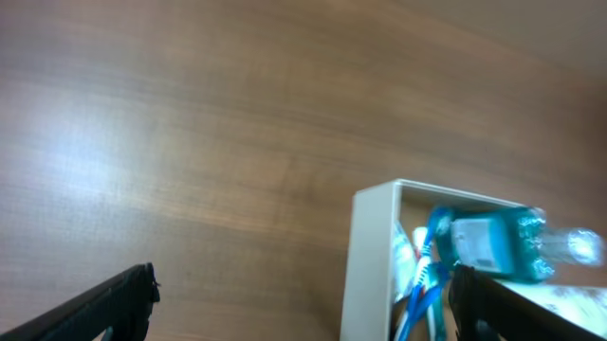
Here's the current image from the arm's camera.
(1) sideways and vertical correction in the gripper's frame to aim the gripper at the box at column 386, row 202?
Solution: Move the gripper 8.2 centimetres right and 9.1 centimetres down.
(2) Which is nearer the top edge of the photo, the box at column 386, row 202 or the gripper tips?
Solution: The box at column 386, row 202 is nearer the top of the photo than the gripper tips.
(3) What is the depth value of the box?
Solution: Close to 30.8 centimetres.
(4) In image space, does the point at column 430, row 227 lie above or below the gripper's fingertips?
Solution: The point at column 430, row 227 appears above the gripper's fingertips in the image.
